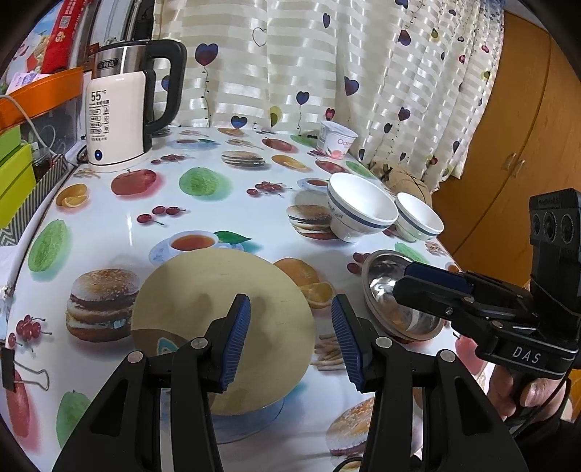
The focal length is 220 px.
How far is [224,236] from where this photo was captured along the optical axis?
0.269 metres

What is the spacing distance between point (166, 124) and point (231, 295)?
1.082 ft

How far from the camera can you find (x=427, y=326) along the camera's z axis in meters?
0.218

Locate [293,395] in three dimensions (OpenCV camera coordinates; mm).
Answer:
(5, 130, 159)

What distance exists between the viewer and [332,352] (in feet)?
0.652

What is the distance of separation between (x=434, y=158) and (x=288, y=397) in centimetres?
113.4

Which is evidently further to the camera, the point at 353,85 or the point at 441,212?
the point at 441,212

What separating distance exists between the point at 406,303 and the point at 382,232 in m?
0.280

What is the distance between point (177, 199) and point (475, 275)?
36.7 cm

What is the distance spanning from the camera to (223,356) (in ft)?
0.233

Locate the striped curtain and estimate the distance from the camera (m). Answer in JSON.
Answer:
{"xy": [327, 61], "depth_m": 0.496}

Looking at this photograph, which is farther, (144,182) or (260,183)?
(260,183)

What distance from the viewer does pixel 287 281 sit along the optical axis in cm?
20.8

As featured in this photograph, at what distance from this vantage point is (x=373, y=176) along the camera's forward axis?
1.914 ft

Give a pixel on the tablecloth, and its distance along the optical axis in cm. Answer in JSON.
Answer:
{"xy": [146, 203], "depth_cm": 26.6}

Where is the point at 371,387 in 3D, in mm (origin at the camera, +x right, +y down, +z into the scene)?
(30, 51, 64)

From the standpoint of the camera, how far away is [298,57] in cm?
46.0

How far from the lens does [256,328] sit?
171 mm

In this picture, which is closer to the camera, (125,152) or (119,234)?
(119,234)
